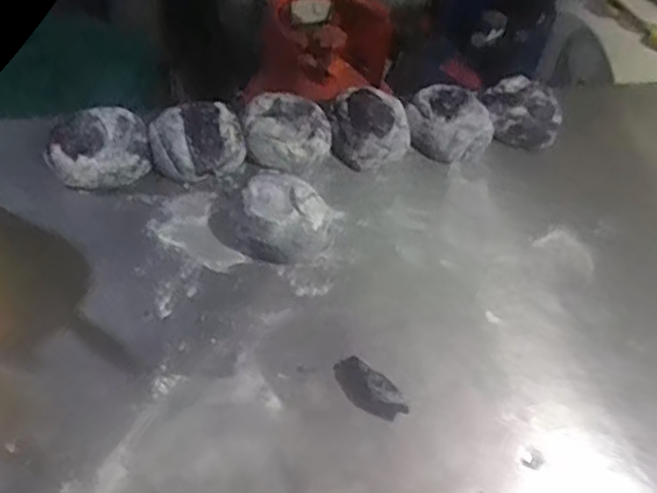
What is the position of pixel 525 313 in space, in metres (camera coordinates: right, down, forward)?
(0.222, 0.076, 0.763)

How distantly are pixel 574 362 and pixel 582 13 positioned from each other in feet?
2.998

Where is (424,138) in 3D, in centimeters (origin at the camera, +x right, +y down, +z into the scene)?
(13.1, -14.9, 93.1)

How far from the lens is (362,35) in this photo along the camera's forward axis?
1316 millimetres

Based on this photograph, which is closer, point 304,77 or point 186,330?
point 186,330

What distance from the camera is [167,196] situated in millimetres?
838

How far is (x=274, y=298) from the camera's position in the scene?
0.759m

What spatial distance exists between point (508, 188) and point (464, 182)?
0.058 meters

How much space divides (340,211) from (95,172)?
30.6cm

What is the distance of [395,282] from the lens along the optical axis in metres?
0.783

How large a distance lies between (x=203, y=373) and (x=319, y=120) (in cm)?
38.4

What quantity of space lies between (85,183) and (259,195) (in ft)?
0.733

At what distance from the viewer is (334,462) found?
63.0cm

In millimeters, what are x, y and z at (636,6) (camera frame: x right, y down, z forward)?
(605, -472, 1332)

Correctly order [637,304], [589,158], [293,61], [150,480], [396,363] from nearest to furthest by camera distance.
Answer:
[150,480] < [396,363] < [637,304] < [589,158] < [293,61]

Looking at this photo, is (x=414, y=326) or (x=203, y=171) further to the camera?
(x=203, y=171)

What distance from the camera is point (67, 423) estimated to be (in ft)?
2.106

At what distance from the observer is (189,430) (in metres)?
0.650

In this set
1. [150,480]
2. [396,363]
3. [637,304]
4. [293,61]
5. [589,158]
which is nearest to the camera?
[150,480]

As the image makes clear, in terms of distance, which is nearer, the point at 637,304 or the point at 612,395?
the point at 612,395

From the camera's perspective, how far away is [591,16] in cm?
137.1

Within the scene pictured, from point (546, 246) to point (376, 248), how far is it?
21.0cm

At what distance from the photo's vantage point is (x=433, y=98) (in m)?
0.952
